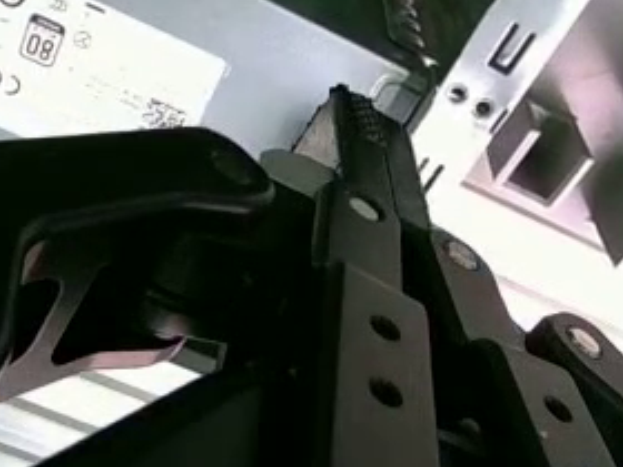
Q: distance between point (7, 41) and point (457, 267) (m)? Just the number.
0.135
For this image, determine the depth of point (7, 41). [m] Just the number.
0.208
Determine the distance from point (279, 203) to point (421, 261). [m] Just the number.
0.022
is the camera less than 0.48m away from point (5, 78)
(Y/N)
Y
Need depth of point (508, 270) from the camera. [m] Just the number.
0.437
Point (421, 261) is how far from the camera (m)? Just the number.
0.127
